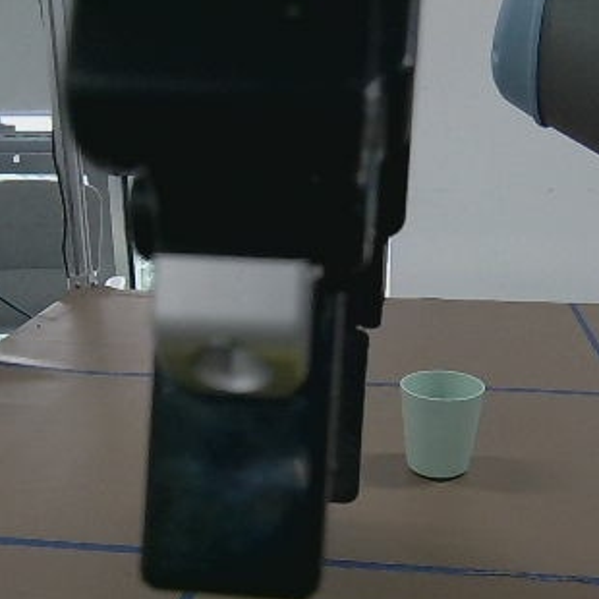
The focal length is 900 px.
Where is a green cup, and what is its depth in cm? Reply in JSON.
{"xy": [441, 400], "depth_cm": 79.5}
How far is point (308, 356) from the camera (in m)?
0.104
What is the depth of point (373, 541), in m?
0.723
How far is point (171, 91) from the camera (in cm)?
8.8
